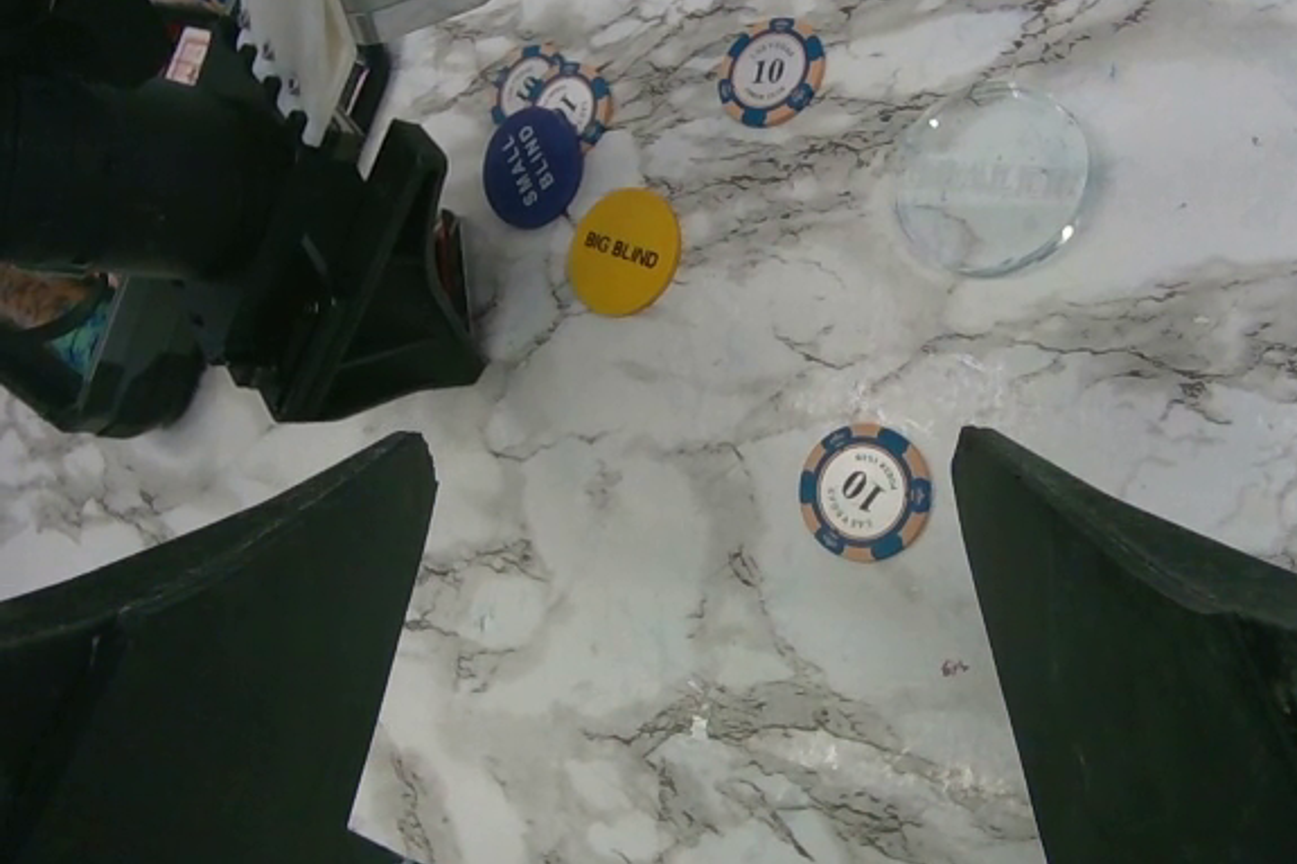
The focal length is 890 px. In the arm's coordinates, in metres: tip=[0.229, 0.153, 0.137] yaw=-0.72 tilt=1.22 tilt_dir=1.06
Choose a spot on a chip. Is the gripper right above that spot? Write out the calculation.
Chip: pixel (865, 490)
Spot straight below the gripper: (919, 511)
Gap right in the picture ≈ -0.017 m
Gap up in the picture ≈ 0.007 m
Picture right, in the arm's axes = (cos(yaw), sin(yaw)) = (cos(-0.72), sin(-0.72)) = (0.752, -0.659)
Picture up, in the arm's axes = (-sin(yaw), cos(yaw)) = (0.659, 0.752)
Move = gap right · picture right + gap up · picture up = -0.017 · (0.752, -0.659) + 0.007 · (0.659, 0.752) = (-0.008, 0.016) m
Goal = tip + move = (0.229, 0.153) + (-0.008, 0.016) = (0.221, 0.169) m
Distance to move = √((-0.008)² + 0.016²) = 0.018 m
Lined up (within 0.02 m)? 0.018 < 0.02, so yes
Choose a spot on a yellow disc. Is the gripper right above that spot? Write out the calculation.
Yellow disc: pixel (628, 235)
Spot straight below the gripper: (919, 511)
Gap right in the picture ≈ -0.099 m
Gap up in the picture ≈ 0.104 m
Picture right, in the arm's axes = (cos(yaw), sin(yaw)) = (cos(-0.72), sin(-0.72)) = (0.752, -0.659)
Picture up, in the arm's axes = (-sin(yaw), cos(yaw)) = (0.659, 0.752)
Move = gap right · picture right + gap up · picture up = -0.099 · (0.752, -0.659) + 0.104 · (0.659, 0.752) = (-0.006, 0.143) m
Goal = tip + move = (0.229, 0.153) + (-0.006, 0.143) = (0.223, 0.296) m
Distance to move = √((-0.006)² + 0.143²) = 0.143 m
Lined up (within 0.02 m)? 0.143 ≥ 0.02, so no
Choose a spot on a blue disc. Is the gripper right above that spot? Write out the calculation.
Blue disc: pixel (533, 156)
Spot straight below the gripper: (919, 511)
Gap right in the picture ≈ -0.141 m
Gap up in the picture ≈ 0.144 m
Picture right, in the arm's axes = (cos(yaw), sin(yaw)) = (cos(-0.72), sin(-0.72)) = (0.752, -0.659)
Picture up, in the arm's axes = (-sin(yaw), cos(yaw)) = (0.659, 0.752)
Move = gap right · picture right + gap up · picture up = -0.141 · (0.752, -0.659) + 0.144 · (0.659, 0.752) = (-0.011, 0.201) m
Goal = tip + move = (0.229, 0.153) + (-0.011, 0.201) = (0.218, 0.354) m
Distance to move = √((-0.011)² + 0.201²) = 0.201 m
Lined up (within 0.02 m)? 0.201 ≥ 0.02, so no
